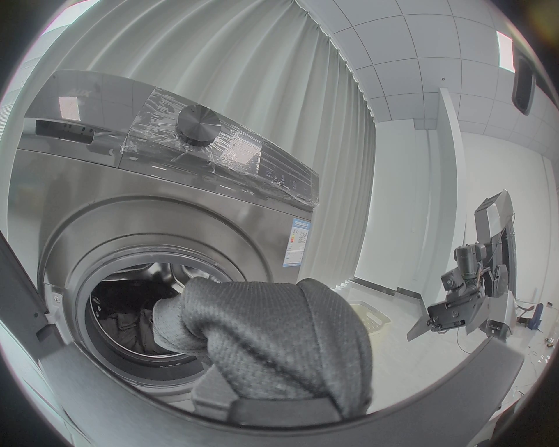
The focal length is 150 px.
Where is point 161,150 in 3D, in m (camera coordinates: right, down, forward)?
(-0.141, -0.087, 0.141)

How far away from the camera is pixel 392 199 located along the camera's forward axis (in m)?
2.03

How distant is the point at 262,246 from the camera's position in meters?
0.28

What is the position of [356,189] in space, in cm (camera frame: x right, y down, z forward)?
(90.7, -39.5, 163.4)

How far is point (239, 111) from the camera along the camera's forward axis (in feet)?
2.05

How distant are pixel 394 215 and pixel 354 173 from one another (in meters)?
1.13

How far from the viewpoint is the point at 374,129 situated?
2.17 metres

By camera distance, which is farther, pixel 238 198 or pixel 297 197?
pixel 297 197

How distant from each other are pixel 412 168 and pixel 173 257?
294.8cm

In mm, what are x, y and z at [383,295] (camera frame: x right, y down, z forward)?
(1501, 1044, 1777)

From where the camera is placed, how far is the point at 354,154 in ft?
4.93

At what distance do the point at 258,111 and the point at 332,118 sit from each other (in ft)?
2.58

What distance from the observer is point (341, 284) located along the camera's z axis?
6.163ft

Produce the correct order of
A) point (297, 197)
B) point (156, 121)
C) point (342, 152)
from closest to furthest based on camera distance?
point (156, 121), point (297, 197), point (342, 152)

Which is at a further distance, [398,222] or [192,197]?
[398,222]

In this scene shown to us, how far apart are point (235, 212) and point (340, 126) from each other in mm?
1465

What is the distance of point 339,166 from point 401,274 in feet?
6.41

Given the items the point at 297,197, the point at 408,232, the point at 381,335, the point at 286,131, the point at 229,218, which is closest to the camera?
the point at 229,218

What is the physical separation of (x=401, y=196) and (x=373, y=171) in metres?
0.61

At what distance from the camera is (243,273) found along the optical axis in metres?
0.27

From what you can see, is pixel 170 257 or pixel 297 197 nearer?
pixel 170 257

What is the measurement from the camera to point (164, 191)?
16.0 centimetres

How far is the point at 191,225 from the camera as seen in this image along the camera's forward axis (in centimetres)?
19.6
